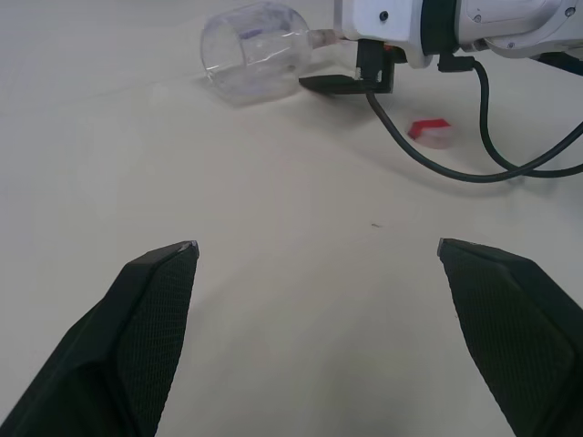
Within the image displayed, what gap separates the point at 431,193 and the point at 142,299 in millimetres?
224

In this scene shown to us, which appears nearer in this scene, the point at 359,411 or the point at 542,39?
the point at 359,411

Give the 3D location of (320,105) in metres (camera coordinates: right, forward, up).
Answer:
(0.025, 0.320, 0.103)

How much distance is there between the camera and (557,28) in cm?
20.2

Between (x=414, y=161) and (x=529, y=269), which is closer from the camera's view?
(x=529, y=269)

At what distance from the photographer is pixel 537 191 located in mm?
271

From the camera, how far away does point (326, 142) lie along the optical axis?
27.9cm

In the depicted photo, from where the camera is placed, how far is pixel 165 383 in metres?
0.077

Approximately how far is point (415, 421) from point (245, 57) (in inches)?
10.66

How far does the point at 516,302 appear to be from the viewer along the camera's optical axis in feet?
0.227

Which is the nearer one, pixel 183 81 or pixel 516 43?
pixel 516 43

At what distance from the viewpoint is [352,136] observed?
29.0 cm

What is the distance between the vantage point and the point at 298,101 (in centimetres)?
31.9

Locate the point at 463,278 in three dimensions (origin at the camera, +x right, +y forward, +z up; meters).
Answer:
(0.043, 0.091, -0.014)

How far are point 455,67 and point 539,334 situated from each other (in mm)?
248

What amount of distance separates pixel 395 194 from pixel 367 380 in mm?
141

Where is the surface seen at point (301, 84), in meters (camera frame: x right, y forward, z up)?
(0.009, 0.338, 0.129)

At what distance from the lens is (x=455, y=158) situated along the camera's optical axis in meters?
0.287

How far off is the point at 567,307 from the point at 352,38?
0.682 feet

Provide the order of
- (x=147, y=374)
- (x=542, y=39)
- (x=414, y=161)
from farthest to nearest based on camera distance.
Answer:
(x=414, y=161)
(x=542, y=39)
(x=147, y=374)

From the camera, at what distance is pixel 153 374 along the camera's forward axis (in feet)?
0.230

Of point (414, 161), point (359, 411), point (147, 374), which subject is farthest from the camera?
point (414, 161)

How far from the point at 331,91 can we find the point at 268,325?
0.768 ft
